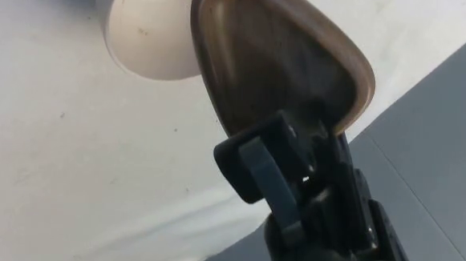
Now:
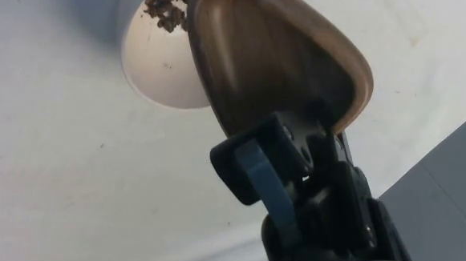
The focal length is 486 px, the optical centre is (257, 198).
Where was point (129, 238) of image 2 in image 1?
[85, 210]
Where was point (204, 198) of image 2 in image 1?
[165, 167]
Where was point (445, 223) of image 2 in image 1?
[382, 181]
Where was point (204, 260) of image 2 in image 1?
[159, 228]
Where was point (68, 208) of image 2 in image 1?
[21, 182]
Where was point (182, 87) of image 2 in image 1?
[161, 56]
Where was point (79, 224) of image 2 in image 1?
[32, 198]
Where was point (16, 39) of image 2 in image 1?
out of view
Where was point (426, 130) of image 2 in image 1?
[380, 95]
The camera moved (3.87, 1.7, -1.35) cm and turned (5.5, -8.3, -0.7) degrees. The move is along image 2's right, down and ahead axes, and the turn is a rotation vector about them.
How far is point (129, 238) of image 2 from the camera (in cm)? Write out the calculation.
Match in image 1: (85, 210)
Lens distortion: small
With the camera's turn undone = (85, 210) rotated by (-5.5, 8.3, 0.7) degrees = (160, 254)
Disparity in x = 160 - 129 = 31 px
Pixels from centre = 160 - 257 = -97 px
Depth = (focal length · move right - pixels from centre · move ahead) / disparity = (486 · 3.87 - (-97) · (-1.35)) / 31 = (1880.82 - 130.95) / 31 = 1749.87 / 31 = 56.4 cm
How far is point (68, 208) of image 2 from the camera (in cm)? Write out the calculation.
Match in image 1: (21, 182)
Lens distortion: small
With the camera's turn undone = (21, 182) rotated by (-5.5, 8.3, 0.7) degrees = (103, 226)
Disparity in x = 103 - 68 = 35 px
Pixels from centre = 103 - 257 = -154 px
Depth = (focal length · move right - pixels from centre · move ahead) / disparity = (486 · 3.87 - (-154) · (-1.35)) / 35 = (1880.82 - 207.9) / 35 = 1672.92 / 35 = 47.8 cm
